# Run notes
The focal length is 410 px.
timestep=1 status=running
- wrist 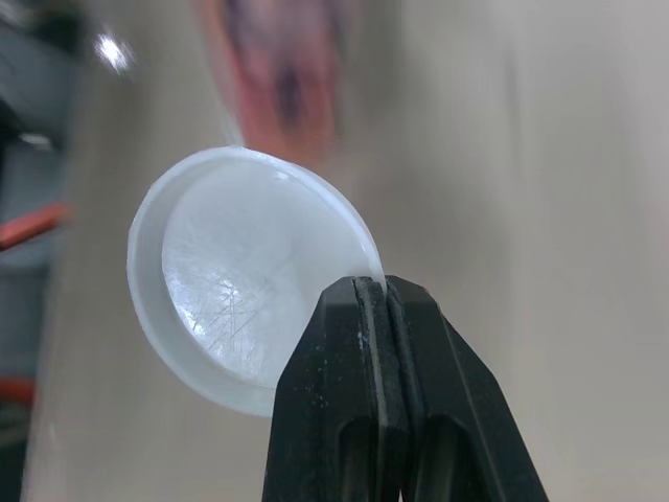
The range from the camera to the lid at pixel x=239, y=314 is 113 mm.
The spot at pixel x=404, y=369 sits 62 mm from the camera.
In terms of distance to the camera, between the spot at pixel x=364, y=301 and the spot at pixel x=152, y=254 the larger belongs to the spot at pixel x=152, y=254.
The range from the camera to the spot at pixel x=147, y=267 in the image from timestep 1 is 114 mm.
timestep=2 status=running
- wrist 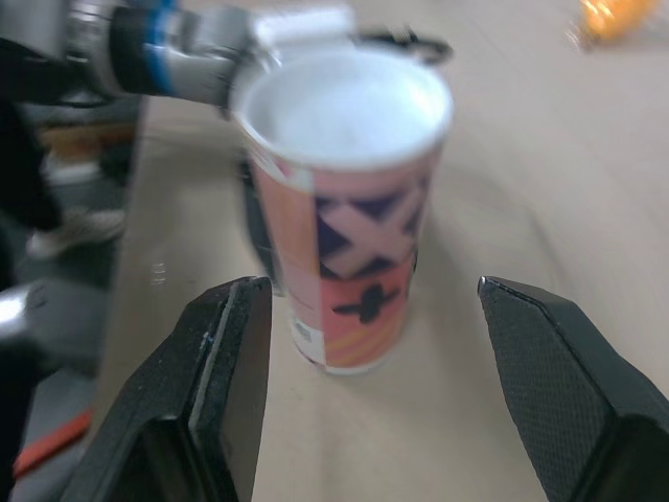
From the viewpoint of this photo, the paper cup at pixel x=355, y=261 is 146 mm away.
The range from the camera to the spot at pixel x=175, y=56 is 261 mm.
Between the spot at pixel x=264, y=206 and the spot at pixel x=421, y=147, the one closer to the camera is the spot at pixel x=421, y=147.
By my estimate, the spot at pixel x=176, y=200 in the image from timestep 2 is 298 mm from the camera.
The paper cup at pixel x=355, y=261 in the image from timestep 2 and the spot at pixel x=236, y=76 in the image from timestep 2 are 176 mm apart.
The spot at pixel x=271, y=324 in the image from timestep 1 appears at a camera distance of 112 mm.
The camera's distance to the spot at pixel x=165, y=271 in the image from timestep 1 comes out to 116 mm.
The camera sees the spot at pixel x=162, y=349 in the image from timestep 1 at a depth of 112 mm.
